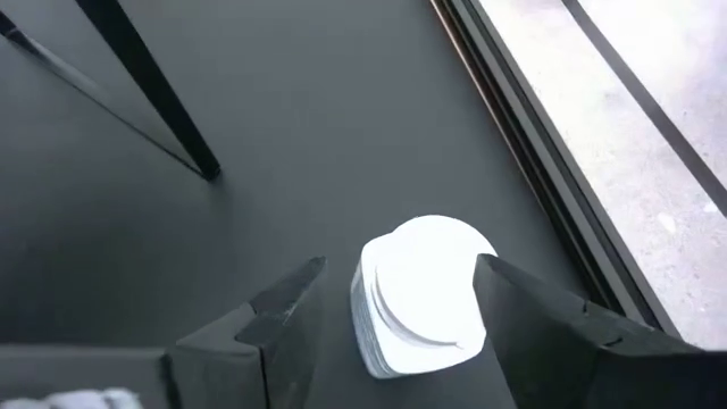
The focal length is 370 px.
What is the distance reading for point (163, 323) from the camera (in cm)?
17.2

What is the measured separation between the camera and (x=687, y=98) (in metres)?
1.276

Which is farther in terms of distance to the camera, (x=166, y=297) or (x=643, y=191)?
(x=643, y=191)

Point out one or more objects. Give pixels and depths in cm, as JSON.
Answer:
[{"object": "white bottle", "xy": [426, 298], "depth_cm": 10.5}]

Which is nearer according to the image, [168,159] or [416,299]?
[416,299]

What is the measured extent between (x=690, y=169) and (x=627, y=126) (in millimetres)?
224

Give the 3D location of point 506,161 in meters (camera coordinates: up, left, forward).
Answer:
(0.025, -0.082, 0.211)

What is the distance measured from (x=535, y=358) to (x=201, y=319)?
5.94 inches

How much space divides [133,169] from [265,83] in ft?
0.305

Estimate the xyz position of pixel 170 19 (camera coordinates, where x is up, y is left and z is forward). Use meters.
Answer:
(0.131, 0.137, 0.256)

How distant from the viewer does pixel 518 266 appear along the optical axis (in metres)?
0.186

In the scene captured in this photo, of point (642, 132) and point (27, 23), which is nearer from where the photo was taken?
point (27, 23)

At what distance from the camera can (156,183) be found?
0.663 feet

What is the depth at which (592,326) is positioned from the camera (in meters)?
0.063

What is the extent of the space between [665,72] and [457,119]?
157.5 cm

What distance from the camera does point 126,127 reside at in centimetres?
21.7

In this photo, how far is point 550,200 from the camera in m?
0.200

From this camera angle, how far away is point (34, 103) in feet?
0.729
